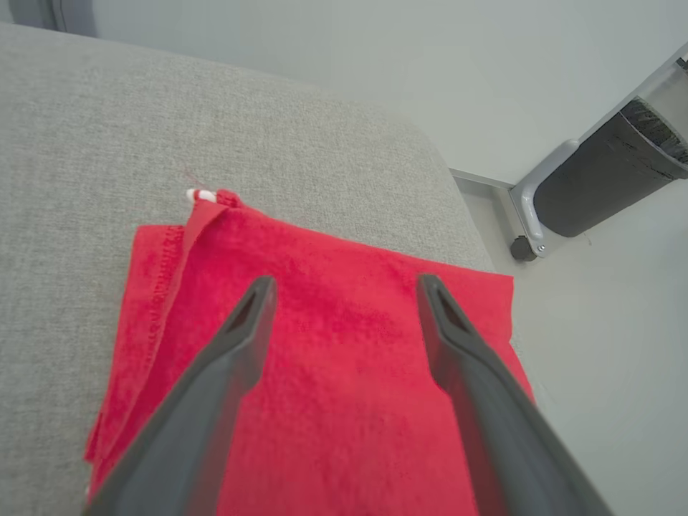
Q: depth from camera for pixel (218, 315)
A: 14.5 cm
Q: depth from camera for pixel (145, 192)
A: 18.9 cm
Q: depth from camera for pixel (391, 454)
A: 14.6 cm
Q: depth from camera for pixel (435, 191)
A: 30.9 cm
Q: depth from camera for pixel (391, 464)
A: 14.4 cm
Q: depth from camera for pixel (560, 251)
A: 95.7 cm
